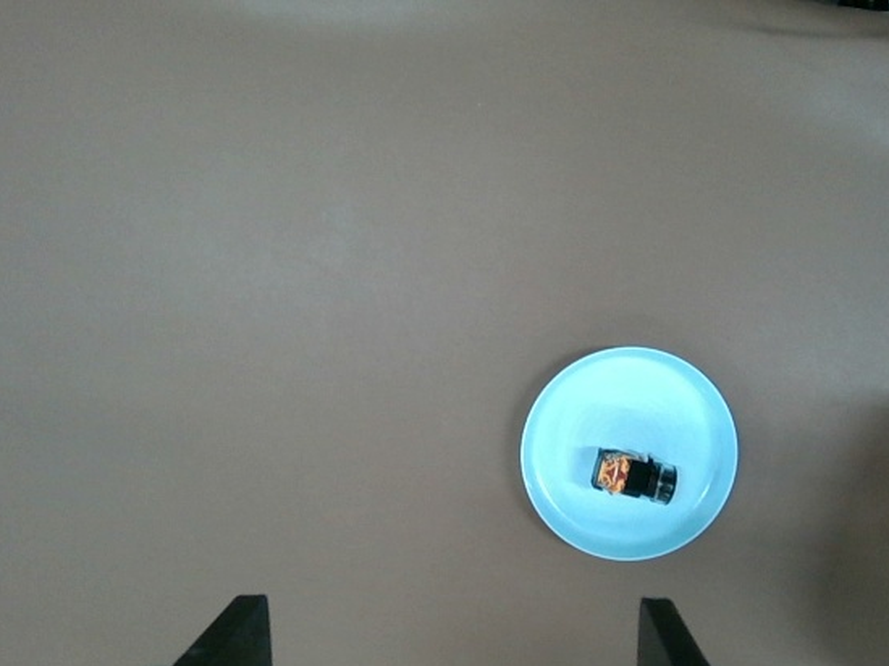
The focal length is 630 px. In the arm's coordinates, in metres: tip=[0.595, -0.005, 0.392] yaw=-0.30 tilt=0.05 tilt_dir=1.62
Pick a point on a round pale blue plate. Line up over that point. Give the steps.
Round pale blue plate: pixel (637, 400)
Spot straight below the gripper: (490, 447)
Error right in the picture ≈ 0.129 m
Error up in the picture ≈ 0.039 m
Picture right, in the arm's axes = (cos(yaw), sin(yaw)) = (cos(-0.30), sin(-0.30)) = (0.955, -0.296)
Picture up, in the arm's axes = (-sin(yaw), cos(yaw)) = (0.296, 0.955)
Move = error right · picture right + error up · picture up = 0.129 · (0.955, -0.296) + 0.039 · (0.296, 0.955) = (0.135, -0.001) m
Goal = tip + move = (0.595, -0.005) + (0.135, -0.001) = (0.730, -0.006) m
Length of the move = √(0.135² + (-0.001)²) = 0.135 m
Lined up before the move (within 0.02 m)? 0.135 ≥ 0.02, so no
